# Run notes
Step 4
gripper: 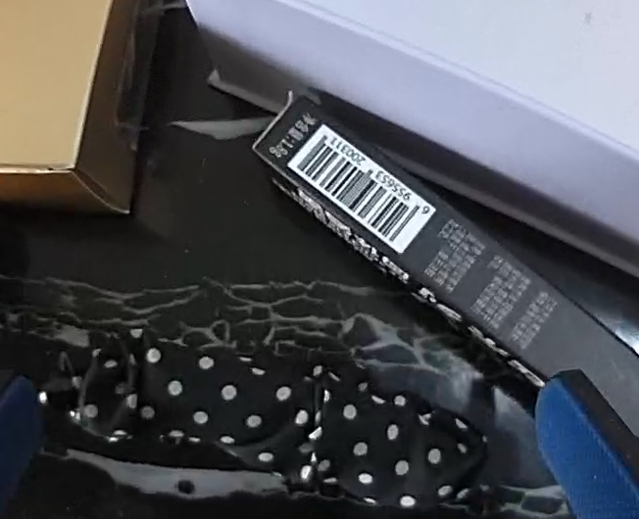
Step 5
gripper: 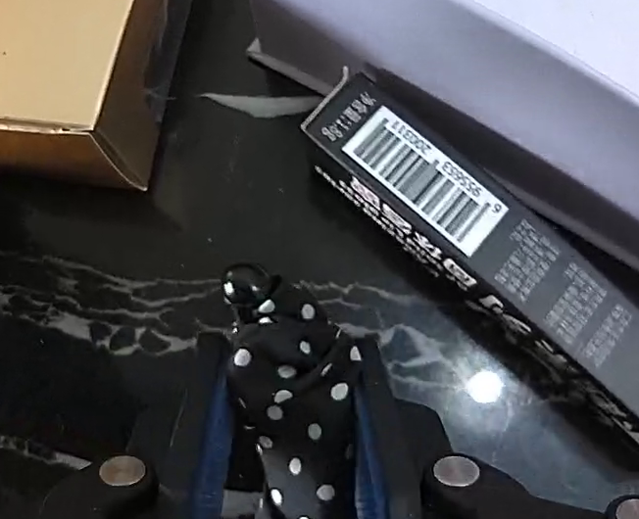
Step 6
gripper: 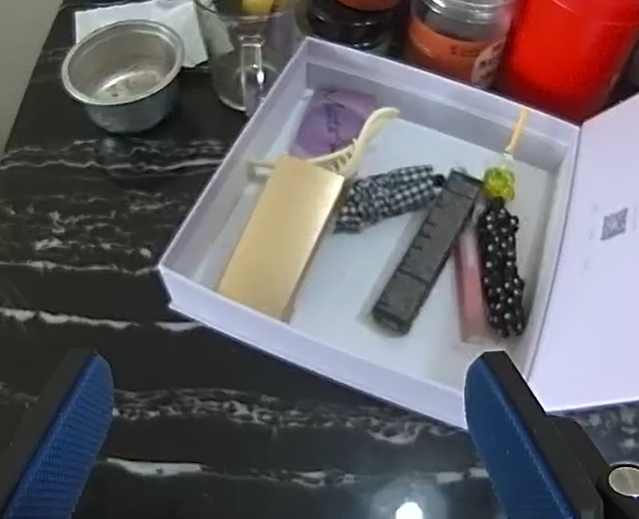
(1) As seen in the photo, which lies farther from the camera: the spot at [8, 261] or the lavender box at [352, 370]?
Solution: The spot at [8, 261]
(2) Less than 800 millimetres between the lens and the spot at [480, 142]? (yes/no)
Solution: Yes
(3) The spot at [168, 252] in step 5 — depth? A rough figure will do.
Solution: 137 millimetres
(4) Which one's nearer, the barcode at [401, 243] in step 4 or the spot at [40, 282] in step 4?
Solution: The barcode at [401, 243] in step 4
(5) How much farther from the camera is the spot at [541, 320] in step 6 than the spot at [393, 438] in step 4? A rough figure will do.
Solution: 207 millimetres
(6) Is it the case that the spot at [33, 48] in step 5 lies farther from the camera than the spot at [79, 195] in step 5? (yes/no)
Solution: No
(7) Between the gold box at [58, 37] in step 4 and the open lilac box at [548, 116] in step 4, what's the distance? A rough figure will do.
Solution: 112 millimetres
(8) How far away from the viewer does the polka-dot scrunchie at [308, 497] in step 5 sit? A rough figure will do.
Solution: 105 millimetres
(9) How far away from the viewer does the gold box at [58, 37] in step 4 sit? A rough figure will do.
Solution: 129 millimetres
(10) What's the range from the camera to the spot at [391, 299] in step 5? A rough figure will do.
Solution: 134 millimetres
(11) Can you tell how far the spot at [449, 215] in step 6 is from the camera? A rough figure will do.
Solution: 395 millimetres
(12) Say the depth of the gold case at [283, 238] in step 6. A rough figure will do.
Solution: 361 millimetres
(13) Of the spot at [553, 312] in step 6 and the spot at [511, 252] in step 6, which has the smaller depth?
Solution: The spot at [553, 312] in step 6
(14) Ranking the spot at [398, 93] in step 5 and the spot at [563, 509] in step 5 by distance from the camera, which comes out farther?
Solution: The spot at [398, 93] in step 5
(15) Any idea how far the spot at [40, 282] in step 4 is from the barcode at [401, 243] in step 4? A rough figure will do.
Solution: 100 millimetres
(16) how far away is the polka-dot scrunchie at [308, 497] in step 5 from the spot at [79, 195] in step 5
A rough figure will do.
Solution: 90 millimetres
